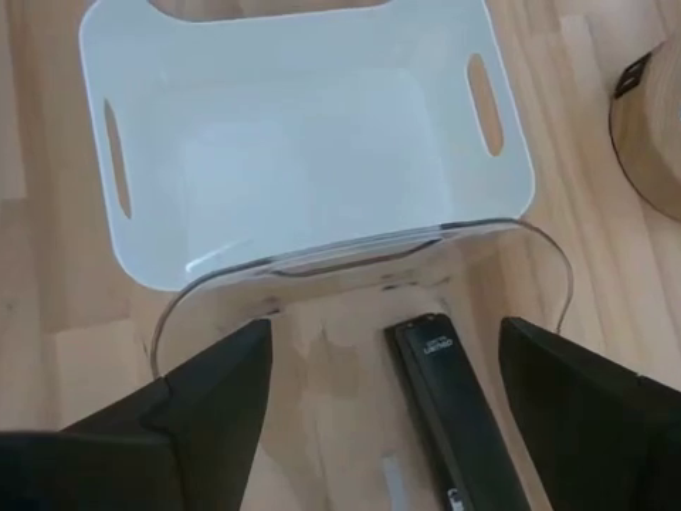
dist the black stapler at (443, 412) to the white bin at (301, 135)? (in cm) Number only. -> 18.1
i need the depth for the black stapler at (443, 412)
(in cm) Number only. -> 23.5
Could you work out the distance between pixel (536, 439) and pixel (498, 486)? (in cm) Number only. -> 16.6
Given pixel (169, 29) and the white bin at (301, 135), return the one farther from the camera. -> white bin at (301, 135)
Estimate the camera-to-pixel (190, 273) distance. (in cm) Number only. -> 26.5
